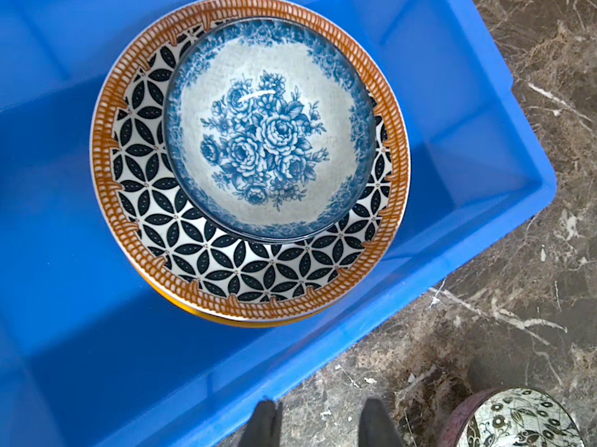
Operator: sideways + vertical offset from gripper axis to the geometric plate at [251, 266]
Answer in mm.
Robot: 42 mm to the left, 62 mm down.
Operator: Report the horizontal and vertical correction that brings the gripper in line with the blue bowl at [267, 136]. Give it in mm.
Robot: 30 mm to the left, 12 mm up.
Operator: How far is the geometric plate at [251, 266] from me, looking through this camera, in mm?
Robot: Approx. 257 mm.
